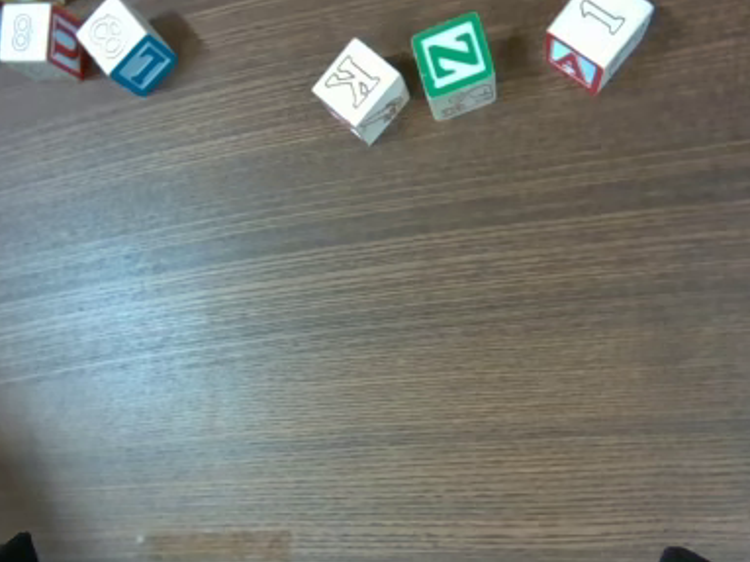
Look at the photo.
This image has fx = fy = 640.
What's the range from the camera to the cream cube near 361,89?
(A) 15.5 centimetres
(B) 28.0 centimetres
(B) 28.0 centimetres
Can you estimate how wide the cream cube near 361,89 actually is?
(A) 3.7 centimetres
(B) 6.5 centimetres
(A) 3.7 centimetres
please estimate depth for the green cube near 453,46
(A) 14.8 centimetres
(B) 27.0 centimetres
(B) 27.0 centimetres
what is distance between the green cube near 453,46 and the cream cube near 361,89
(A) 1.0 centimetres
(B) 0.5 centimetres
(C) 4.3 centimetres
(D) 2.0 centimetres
(C) 4.3 centimetres
